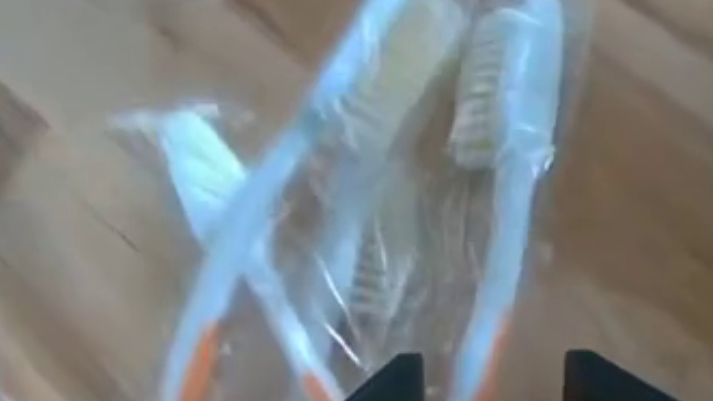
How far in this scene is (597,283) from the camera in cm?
11.7

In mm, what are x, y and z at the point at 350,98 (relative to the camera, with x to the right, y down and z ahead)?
(-1, -20, 138)

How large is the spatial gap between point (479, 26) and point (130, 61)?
0.075 metres

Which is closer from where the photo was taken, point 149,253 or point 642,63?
point 642,63

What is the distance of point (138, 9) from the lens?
0.158m

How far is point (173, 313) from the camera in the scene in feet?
0.477

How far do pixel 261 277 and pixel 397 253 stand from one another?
28 millimetres

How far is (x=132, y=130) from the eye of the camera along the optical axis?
0.155 meters

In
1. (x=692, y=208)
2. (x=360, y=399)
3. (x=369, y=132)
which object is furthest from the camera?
(x=369, y=132)

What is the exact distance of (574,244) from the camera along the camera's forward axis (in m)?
0.120

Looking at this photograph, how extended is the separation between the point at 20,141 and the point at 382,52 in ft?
0.280

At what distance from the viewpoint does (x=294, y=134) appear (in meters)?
0.141

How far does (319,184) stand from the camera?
5.41 inches

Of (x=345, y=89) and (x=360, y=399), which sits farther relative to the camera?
(x=345, y=89)

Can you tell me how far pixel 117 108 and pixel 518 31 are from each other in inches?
3.39

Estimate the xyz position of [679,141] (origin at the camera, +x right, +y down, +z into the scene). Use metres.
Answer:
(0.056, -0.010, 0.116)

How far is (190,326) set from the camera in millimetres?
144

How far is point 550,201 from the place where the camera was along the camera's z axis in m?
0.122

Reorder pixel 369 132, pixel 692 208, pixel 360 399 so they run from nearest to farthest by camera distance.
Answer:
pixel 360 399 < pixel 692 208 < pixel 369 132

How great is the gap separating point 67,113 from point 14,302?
4.3 centimetres

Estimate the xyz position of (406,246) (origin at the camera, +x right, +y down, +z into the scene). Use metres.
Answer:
(0.010, 0.009, 0.130)

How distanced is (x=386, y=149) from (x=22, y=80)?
0.088 m
